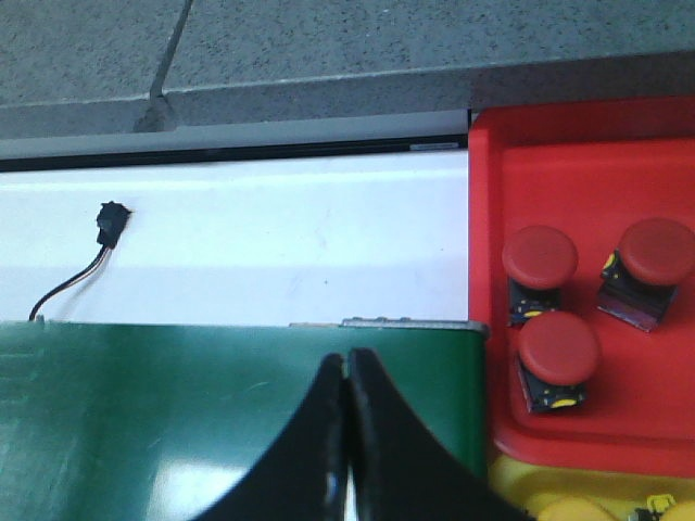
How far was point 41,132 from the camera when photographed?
0.455 m

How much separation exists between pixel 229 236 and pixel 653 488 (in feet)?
1.077

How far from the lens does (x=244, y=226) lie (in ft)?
1.441

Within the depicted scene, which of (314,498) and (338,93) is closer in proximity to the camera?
(314,498)

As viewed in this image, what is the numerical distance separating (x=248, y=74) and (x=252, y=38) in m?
0.037

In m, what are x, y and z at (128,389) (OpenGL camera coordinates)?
(-0.126, -0.083, -0.316)

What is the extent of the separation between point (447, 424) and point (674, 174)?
0.248 meters

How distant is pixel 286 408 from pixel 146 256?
8.74 inches

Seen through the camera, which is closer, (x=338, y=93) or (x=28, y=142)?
(x=338, y=93)

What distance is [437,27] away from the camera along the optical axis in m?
0.363

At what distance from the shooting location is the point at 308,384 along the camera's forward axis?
292 mm

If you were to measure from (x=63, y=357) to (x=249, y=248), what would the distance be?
0.496 feet

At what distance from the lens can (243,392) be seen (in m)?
0.299

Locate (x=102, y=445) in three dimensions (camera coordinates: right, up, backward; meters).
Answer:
(-0.136, -0.111, -0.304)

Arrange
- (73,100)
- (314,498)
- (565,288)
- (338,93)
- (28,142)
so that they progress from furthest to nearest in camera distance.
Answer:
(28,142) → (73,100) → (338,93) → (565,288) → (314,498)

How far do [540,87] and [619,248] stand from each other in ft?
0.403

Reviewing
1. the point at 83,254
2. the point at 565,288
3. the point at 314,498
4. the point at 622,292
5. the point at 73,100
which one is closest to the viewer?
the point at 314,498

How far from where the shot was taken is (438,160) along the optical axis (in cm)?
42.7

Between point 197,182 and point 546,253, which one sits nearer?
point 546,253

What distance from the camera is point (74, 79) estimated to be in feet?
1.392

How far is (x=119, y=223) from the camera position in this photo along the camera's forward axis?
0.463 m

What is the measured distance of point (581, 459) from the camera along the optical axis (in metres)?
0.276

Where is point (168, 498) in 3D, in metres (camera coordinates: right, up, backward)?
(-0.091, -0.131, -0.282)
